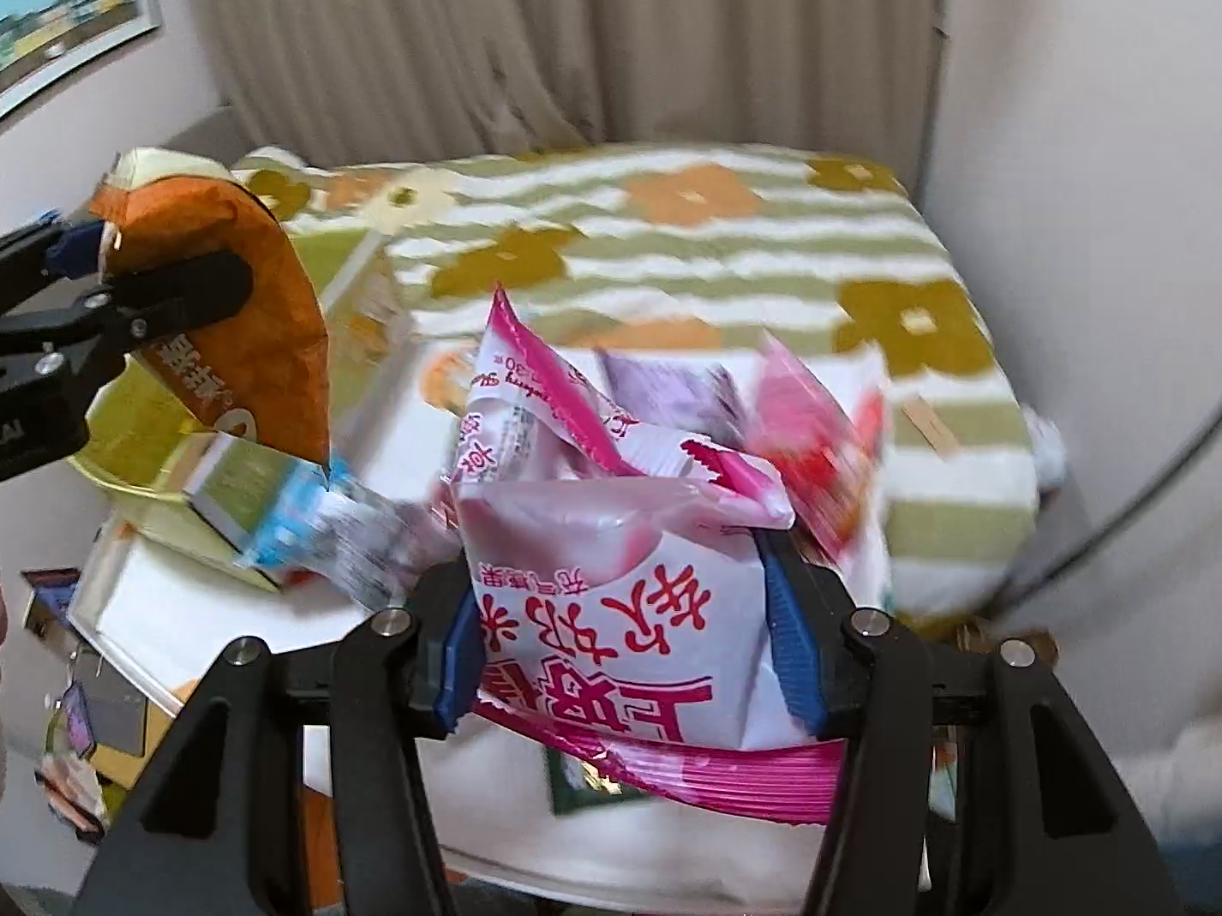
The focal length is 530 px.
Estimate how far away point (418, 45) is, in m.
1.173
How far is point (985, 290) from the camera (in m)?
0.890
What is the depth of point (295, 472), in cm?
30.9
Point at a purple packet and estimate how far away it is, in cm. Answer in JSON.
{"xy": [673, 395], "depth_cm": 30.2}
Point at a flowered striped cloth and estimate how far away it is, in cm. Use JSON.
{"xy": [702, 248], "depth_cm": 90.1}
